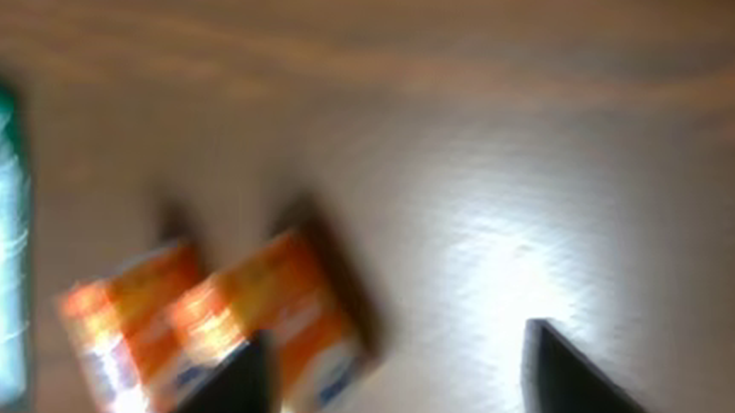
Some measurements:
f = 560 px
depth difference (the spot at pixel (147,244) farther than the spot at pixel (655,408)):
12cm
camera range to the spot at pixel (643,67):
15cm
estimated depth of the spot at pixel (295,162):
23cm
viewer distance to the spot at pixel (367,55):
20cm
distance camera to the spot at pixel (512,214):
19cm
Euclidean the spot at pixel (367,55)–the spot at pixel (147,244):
18cm
